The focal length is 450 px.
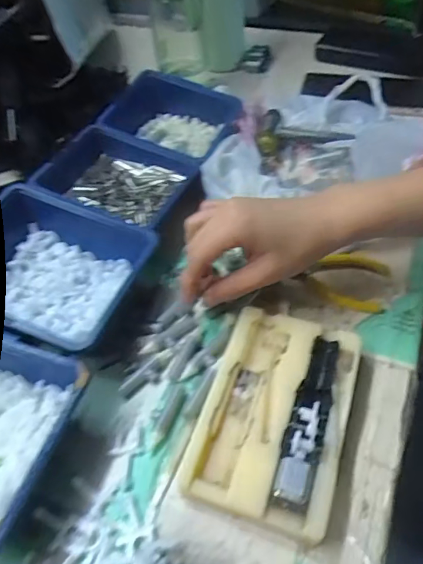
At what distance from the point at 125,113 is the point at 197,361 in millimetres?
336

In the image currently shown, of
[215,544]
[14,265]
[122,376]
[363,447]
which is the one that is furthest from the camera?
[14,265]

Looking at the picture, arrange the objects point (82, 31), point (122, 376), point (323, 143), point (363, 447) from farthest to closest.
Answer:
1. point (82, 31)
2. point (323, 143)
3. point (122, 376)
4. point (363, 447)

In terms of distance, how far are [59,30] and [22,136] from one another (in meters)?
0.126

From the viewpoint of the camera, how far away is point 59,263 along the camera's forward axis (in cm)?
39.2

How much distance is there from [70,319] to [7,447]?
105 mm

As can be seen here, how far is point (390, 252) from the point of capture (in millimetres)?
399

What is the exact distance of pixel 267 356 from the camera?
0.322 m

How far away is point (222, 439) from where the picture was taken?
29.4cm

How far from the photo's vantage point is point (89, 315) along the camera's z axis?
36.2 cm

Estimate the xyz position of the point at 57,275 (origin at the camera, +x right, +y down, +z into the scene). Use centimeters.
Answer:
(-13.2, -0.6, 38.6)

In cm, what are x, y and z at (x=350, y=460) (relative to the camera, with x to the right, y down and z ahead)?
(9.0, 11.6, 29.2)

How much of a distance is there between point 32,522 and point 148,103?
1.421 feet

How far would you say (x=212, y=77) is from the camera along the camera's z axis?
2.042ft

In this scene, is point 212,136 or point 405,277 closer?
point 405,277

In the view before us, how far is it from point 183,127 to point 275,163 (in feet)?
0.376

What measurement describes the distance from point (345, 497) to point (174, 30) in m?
0.539

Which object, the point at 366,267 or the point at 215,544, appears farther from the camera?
the point at 366,267

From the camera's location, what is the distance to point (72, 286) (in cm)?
37.7

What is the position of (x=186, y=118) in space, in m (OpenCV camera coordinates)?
(-0.029, -0.188, 0.522)

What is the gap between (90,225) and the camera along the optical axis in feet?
1.264

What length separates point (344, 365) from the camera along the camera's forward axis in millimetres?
319

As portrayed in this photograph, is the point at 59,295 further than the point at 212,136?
No
